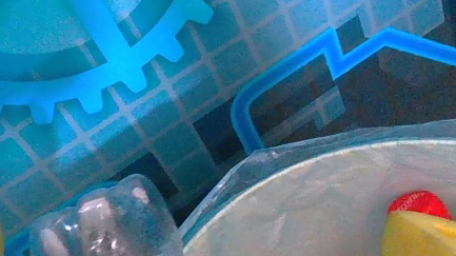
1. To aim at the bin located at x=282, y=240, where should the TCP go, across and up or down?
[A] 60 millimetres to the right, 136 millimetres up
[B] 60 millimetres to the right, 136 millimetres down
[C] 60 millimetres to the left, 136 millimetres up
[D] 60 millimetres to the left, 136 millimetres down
[B] 60 millimetres to the right, 136 millimetres down
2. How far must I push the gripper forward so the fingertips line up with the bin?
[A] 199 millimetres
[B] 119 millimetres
[B] 119 millimetres
